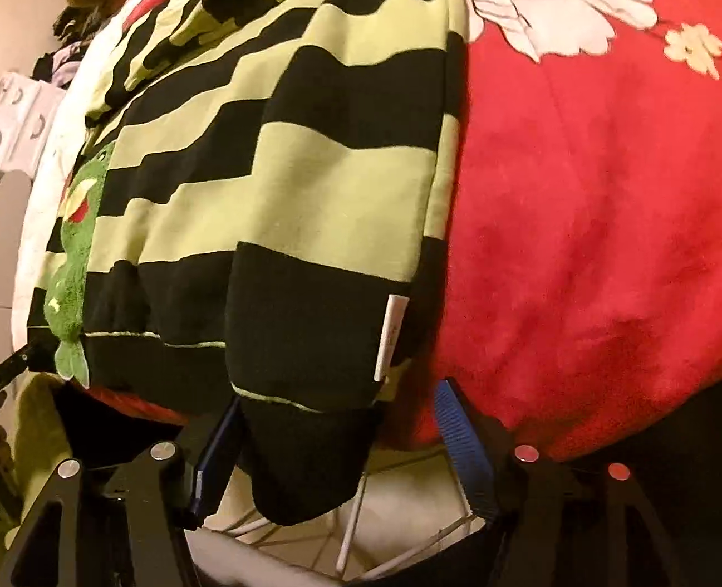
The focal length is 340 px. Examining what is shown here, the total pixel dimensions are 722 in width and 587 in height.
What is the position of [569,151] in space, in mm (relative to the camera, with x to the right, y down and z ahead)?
(64, -43, 85)

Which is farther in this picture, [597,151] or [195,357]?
[195,357]

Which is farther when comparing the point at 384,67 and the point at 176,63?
the point at 176,63

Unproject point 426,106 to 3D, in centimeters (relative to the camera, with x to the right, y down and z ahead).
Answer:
(2.1, -6.0, 9.7)

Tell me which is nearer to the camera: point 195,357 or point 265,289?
point 265,289

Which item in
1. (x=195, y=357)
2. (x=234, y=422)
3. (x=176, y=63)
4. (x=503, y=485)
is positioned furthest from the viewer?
(x=176, y=63)

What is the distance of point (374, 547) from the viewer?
55.4cm

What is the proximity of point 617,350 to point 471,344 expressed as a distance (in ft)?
0.159

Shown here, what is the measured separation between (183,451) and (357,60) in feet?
0.461

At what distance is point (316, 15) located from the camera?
0.393 feet

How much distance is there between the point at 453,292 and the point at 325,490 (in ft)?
0.251

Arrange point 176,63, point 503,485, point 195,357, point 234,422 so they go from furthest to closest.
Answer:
point 176,63 > point 195,357 > point 234,422 > point 503,485

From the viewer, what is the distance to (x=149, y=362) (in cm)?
16.2

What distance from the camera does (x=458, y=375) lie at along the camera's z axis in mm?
107

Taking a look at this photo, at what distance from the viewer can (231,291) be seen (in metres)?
0.103

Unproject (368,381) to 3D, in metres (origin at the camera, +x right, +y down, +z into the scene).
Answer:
(0.002, 0.025, 0.095)

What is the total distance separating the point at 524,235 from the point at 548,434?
0.069 meters

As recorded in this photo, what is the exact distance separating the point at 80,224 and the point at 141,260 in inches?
6.24

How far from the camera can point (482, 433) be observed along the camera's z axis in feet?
0.268

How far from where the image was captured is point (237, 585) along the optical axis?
16.8 centimetres

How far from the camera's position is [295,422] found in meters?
0.097

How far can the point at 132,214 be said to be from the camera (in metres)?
0.168
